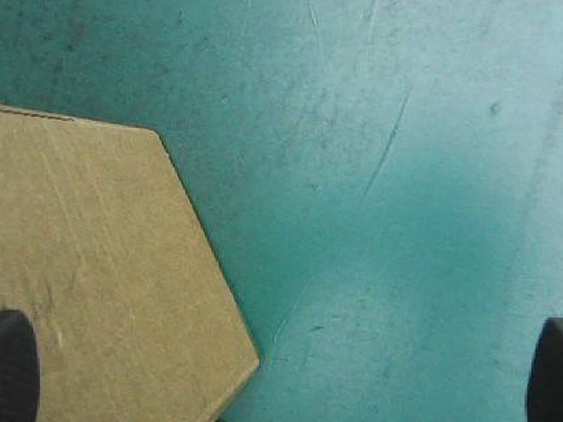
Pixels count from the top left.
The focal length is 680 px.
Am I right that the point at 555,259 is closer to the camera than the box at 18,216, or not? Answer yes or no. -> No
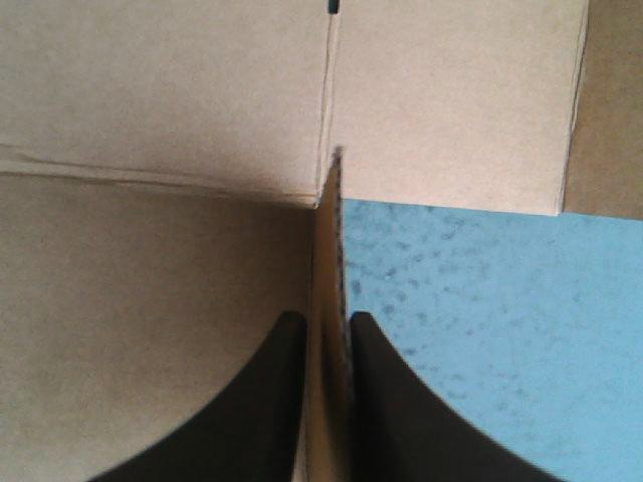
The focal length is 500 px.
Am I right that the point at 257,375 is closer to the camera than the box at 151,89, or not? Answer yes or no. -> Yes
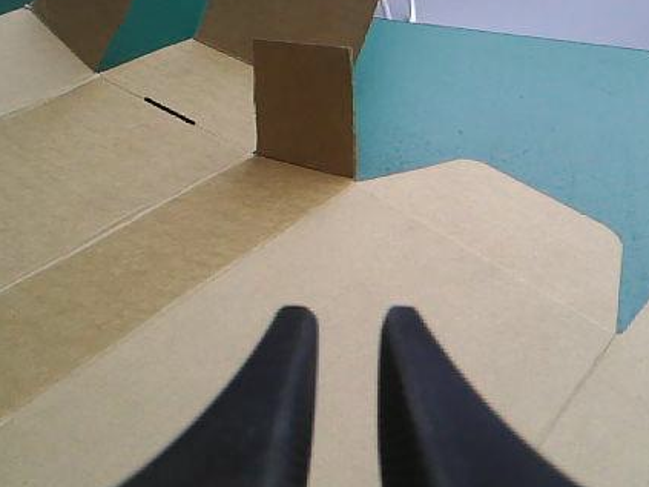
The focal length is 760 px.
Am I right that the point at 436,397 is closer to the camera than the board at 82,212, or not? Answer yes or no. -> Yes
